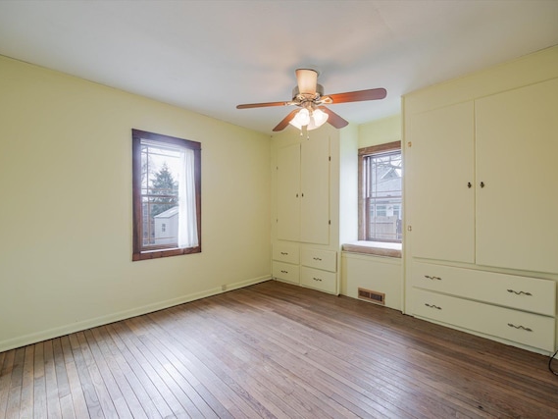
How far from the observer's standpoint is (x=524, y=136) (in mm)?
2200

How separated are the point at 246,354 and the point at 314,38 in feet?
8.50

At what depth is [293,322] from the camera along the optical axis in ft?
8.81

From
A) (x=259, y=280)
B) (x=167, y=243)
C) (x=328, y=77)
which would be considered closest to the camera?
(x=328, y=77)

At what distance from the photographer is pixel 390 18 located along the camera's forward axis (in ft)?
5.65

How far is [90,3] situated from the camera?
154cm

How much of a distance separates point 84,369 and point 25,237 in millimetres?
1293

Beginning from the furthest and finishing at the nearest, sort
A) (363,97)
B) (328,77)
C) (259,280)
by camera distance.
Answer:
(259,280)
(328,77)
(363,97)

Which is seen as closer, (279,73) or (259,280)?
(279,73)

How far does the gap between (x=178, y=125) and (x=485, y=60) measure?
3273mm

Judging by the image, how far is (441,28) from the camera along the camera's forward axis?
1840 mm

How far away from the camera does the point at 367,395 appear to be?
1.63 m

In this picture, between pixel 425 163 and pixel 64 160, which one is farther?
pixel 425 163

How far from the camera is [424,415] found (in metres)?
1.47

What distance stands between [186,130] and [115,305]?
2260mm

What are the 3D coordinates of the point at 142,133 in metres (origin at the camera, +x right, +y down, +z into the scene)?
(-1.60, -0.88, 2.83)

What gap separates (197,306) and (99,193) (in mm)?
1731

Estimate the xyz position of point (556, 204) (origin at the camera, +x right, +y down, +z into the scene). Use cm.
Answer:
(223, -4, 207)

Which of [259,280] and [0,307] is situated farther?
[259,280]

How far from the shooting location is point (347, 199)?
3669 millimetres

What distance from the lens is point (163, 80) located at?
250 cm

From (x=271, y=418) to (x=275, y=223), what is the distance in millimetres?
3085

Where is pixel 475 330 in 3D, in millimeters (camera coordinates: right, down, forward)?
(1859, 1147, 2413)
